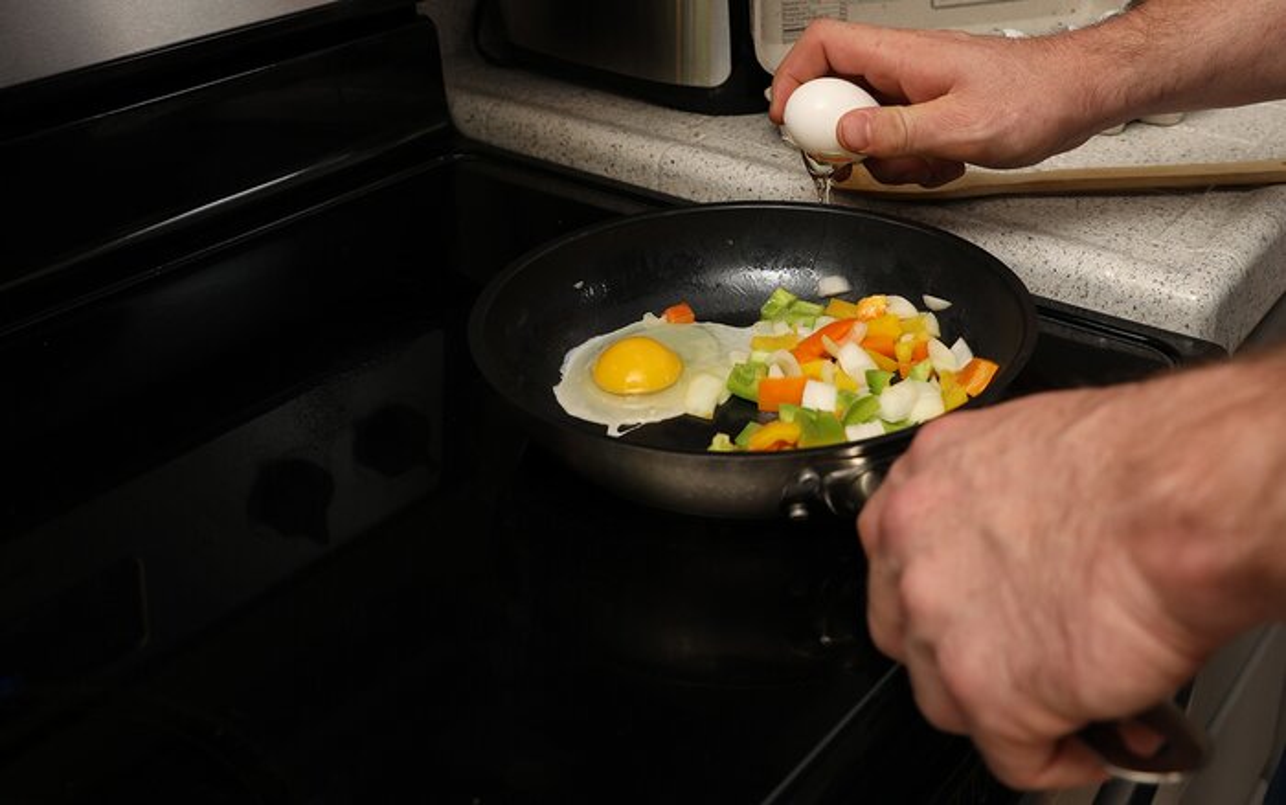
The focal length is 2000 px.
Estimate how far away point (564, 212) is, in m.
1.115
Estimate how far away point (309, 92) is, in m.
1.113
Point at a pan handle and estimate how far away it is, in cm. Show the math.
Position in the image: (1097, 736)
Endpoints: (803, 471), (1189, 772)
Span in the image = √((1189 - 803)² + (772 - 471)²) = 489 px
Real span ≈ 16.5 cm
Distance from the camera = focal length · real span / span in the image = 2000 · 16.5 / 489 = 67.5 cm
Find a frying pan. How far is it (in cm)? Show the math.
Position in the image: (733, 296)
Endpoints: (530, 252), (1202, 737)
Span in the image = √((1202 - 530)² + (737 - 252)²) = 829 px
Real span ≈ 41.0 cm
Distance from the camera = focal length · real span / span in the image = 2000 · 41.0 / 829 = 98.9 cm
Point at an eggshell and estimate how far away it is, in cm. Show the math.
Position in the image: (823, 116)
Endpoints: (803, 149), (844, 79)
Span in the image = √((844 - 803)² + (149 - 79)²) = 81 px
Real span ≈ 4.1 cm
Distance from the camera = focal length · real span / span in the image = 2000 · 4.1 / 81 = 101.2 cm
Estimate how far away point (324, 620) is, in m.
0.822
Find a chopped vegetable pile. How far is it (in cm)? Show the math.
Position in the image: (846, 370)
Endpoints: (713, 392), (992, 362)
Span in the image = √((992 - 713)² + (392 - 362)²) = 281 px
Real span ≈ 13.3 cm
Distance from the camera = focal length · real span / span in the image = 2000 · 13.3 / 281 = 94.7 cm
